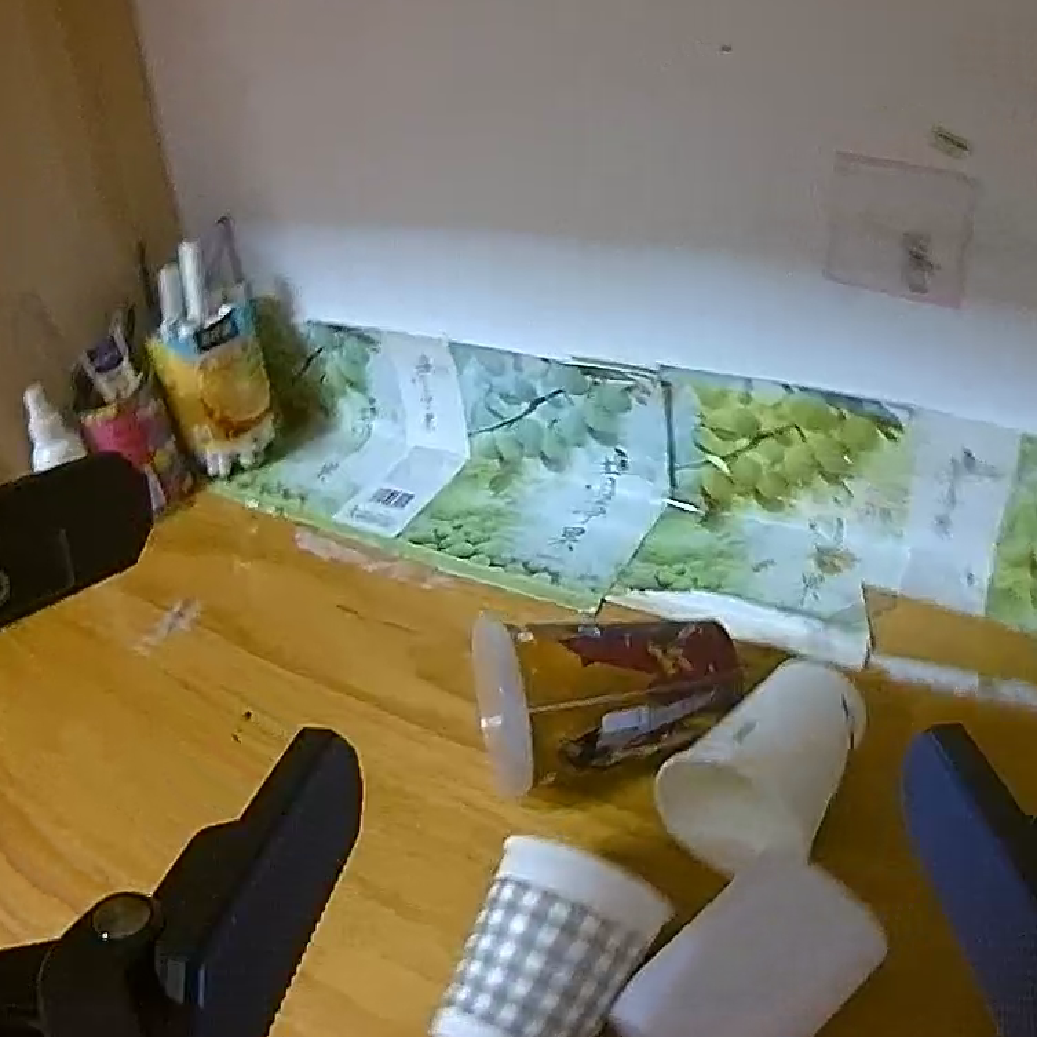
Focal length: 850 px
[request] Counting pixel columns from the left edge, does the frosted white cup at x=748, y=978 sit in a higher-numbered column than the grey-checked cup at x=555, y=978? Return JSON.
[reply] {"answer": "yes"}
[request] From the camera's view, which of the two is not the leftmost: the grey-checked cup at x=555, y=978 or the frosted white cup at x=748, y=978? Return JSON.
[reply] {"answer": "the frosted white cup"}
[request] For a narrow frame that holds only half the photo, left or right, which half should go in so the white paper cup at x=762, y=765 is included? Return JSON.
[reply] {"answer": "right"}
[request] Would nudging the camera leftward bring the white paper cup at x=762, y=765 closer to the middle of the view? Return JSON.
[reply] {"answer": "no"}
[request] If the picture were flipped upside down, would the white paper cup at x=762, y=765 be above the frosted white cup at x=748, y=978? Return JSON.
[reply] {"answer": "no"}
